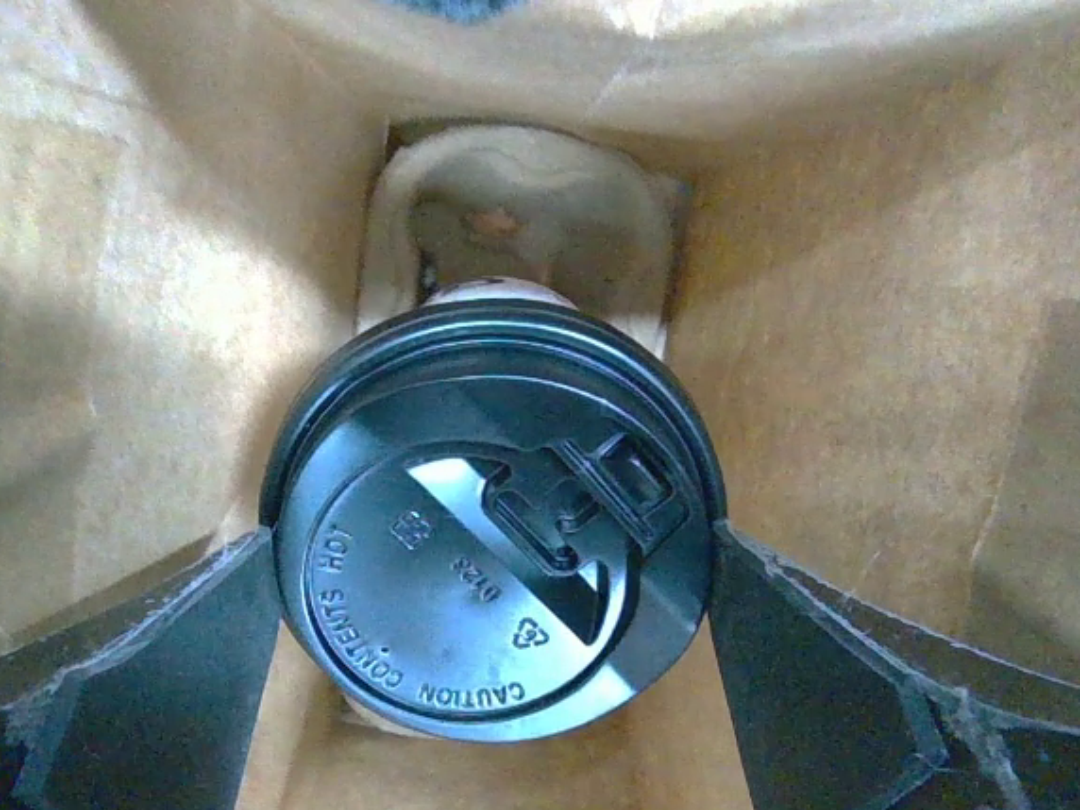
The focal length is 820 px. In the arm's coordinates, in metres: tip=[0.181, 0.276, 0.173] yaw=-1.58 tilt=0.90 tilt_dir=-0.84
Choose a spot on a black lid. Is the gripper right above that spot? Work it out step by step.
Black lid: at (495, 501)
Spot straight below the gripper: (491, 547)
Error right in the image ≈ -0.007 m
Error up in the image ≈ 0.014 m
Image right, in the arm's axes = (cos(yaw), sin(yaw)) = (cos(-1.58), sin(-1.58)) = (-0.009, -1.000)
Image up, in the arm's axes = (-sin(yaw), cos(yaw)) = (1.000, -0.009)
Move = error right × image right + error up × image up = -0.007 × (-0.009, -1.000) + 0.014 × (1.000, -0.009) = (0.014, 0.007) m
New position = tip + move = (0.181, 0.276) + (0.014, 0.007) = (0.195, 0.283) m
Distance to move = √(0.014² + 0.007²) = 0.016 m
Lined up (within 0.02 m)? 0.016 < 0.02, so yes
